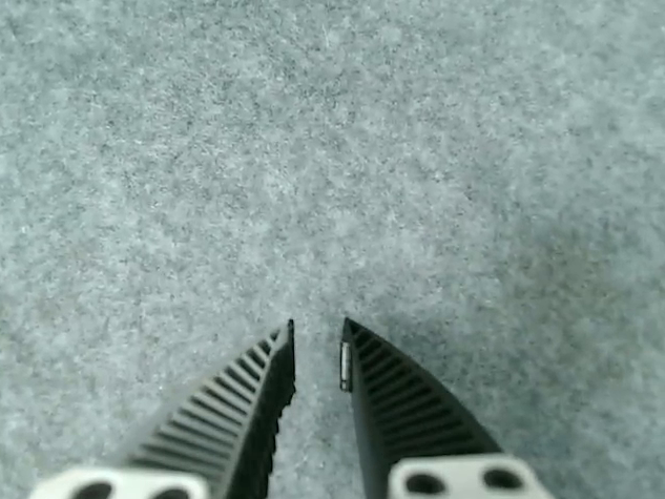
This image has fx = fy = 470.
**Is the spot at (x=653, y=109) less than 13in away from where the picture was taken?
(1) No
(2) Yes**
2

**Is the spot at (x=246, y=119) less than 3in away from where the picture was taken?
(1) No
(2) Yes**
1

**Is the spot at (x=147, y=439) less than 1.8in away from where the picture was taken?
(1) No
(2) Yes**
1

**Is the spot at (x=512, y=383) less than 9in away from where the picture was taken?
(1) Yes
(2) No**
1

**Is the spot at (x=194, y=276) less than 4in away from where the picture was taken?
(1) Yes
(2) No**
2

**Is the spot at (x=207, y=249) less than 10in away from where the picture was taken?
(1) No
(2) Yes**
2

